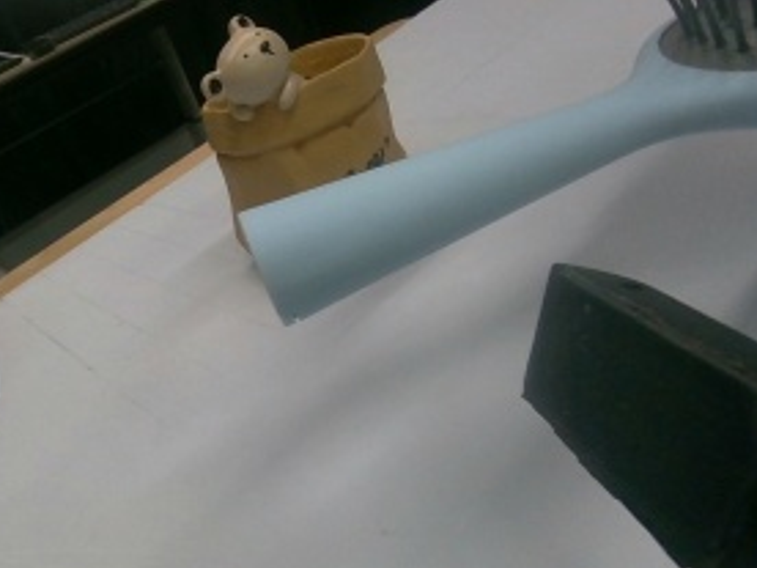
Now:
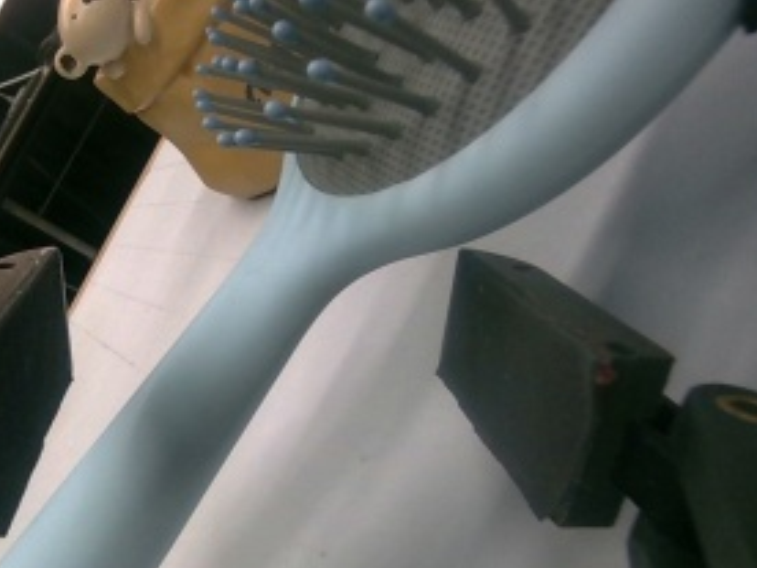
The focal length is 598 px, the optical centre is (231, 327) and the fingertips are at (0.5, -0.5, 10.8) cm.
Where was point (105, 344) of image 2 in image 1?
[52, 337]
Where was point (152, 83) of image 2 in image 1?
[264, 141]
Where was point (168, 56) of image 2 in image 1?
[292, 128]
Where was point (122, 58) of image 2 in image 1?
[255, 108]
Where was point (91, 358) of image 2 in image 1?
[29, 344]
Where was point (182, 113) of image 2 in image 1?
[271, 177]
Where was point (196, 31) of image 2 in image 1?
[326, 122]
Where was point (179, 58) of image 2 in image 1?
[299, 135]
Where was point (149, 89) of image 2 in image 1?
[258, 143]
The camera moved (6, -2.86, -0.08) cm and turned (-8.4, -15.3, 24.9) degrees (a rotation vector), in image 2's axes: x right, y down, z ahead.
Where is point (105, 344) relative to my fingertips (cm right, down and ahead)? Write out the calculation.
In image 1: (52, 337)
Lens distortion: small
Corrected for the turn = (52, 337) rotated by (8.4, 15.3, -24.9) degrees = (213, 291)
Shift in x = 213 - 105 = 108 px
Pixels from centre = 213 - 231 = -18 px
Depth = (focal length * move right - pixels from centre * move ahead) / shift = (598 * 6 - (-18) * (-0.08)) / 108 = (3588 - 1.44) / 108 = 3586.56 / 108 = 33.2 cm
Right of the camera = (x - centre x) * depth / focal length = (105 - 231) * 33.2 / 598 = -7.0 cm
Down from the camera = (y - centre y) * depth / focal length = (344 - 327) * 33.2 / 598 = 0.9 cm
From the fingertips = (right, down, depth) - fingertips = (-7.0, 0.9, 33.2) - (0.5, -0.5, 10.8) = (-7.5, 1.4, 22.4) cm
Would closing now pinch that exact spot? no
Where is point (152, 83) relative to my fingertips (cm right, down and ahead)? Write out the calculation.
In image 1: (264, 141)
Lens distortion: small
Corrected for the turn = (264, 141) rotated by (8.4, 15.3, -24.9) degrees = (321, 1)
Shift in x = 321 - 152 = 169 px
Pixels from centre = 321 - 231 = 90 px
Depth = (focal length * move right - pixels from centre * move ahead) / shift = (598 * 6 - 90 * (-0.08)) / 169 = (3588 - (-7.2)) / 169 = 3595.2 / 169 = 21.3 cm
Right of the camera = (x - centre x) * depth / focal length = (152 - 231) * 21.3 / 598 = -2.8 cm
Down from the camera = (y - centre y) * depth / focal length = (83 - 327) * 21.3 / 598 = -8.7 cm
From the fingertips = (right, down, depth) - fingertips = (-2.8, -8.7, 21.3) - (0.5, -0.5, 10.8) = (-3.3, -8.2, 10.5) cm
Would closing now pinch that exact spot? no
